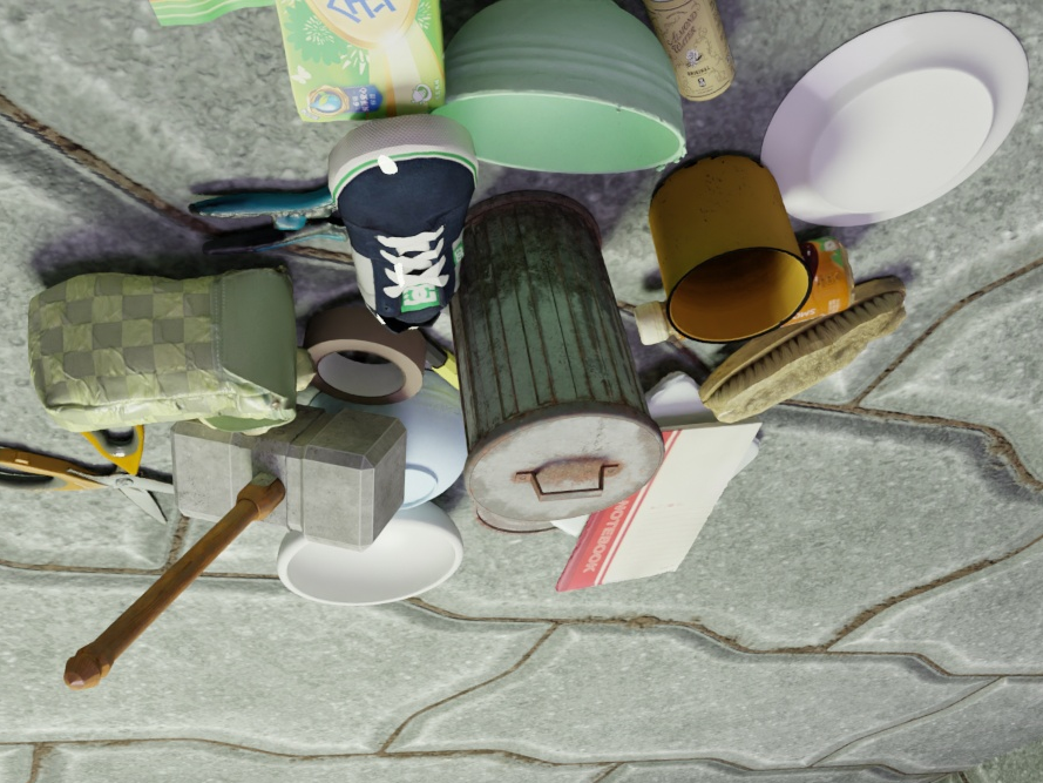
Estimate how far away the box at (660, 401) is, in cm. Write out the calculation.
Edge pixels: (696, 384), (566, 534)
True size ≈ 18.9 cm
Apparent size = √((696 − 566)² + (534 − 384)²) = 198 px
Focal length ≈ 1080 px
Distance = focal length × true size ÷ apparent size = 1080 × 18.9 ÷ 198 = 103.1 cm
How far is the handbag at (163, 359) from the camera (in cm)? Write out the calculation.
Edge pixels: (28, 355), (296, 348)
True size ≈ 18.9 cm
Apparent size = √((296 − 28)² + (355 − 348)²) = 268 px
Distance = focal length × true size ÷ apparent size = 1080 × 18.9 ÷ 268 = 76.2 cm
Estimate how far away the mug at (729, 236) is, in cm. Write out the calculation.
Edge pixels: (727, 153), (727, 343)
True size ≈ 13.5 cm
Apparent size = 343 − 153 = 190 px
Distance = focal length × true size ÷ apparent size = 1080 × 13.5 ÷ 190 = 76.7 cm
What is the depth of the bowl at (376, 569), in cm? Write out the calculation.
Edge pixels: (280, 580), (462, 540)
True size ≈ 18.0 cm
Apparent size = √((462 − 280)² + (580 − 540)²) = 186 px
Distance = focal length × true size ÷ apparent size = 1080 × 18.0 ÷ 186 = 104.5 cm
